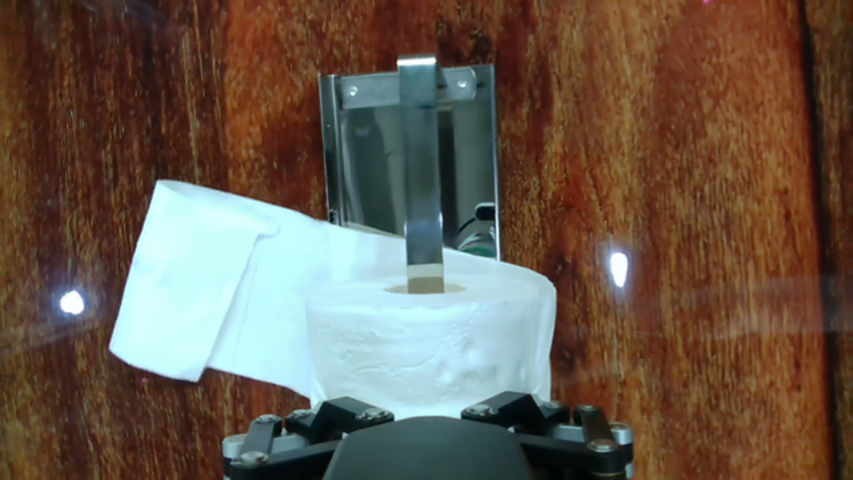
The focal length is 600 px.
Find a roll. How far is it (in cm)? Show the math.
Location: (419, 354)
Endpoints: (312, 362), (554, 328)
Size in the image = √((554 - 312)² + (362 - 328)²) = 244 px
Real size ≈ 9.6 cm
Depth = focal length × real size / size in the image = 600 × 9.6 / 244 = 23.6 cm
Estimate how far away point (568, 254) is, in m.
0.37
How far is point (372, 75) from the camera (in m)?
0.36
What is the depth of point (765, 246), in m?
0.37
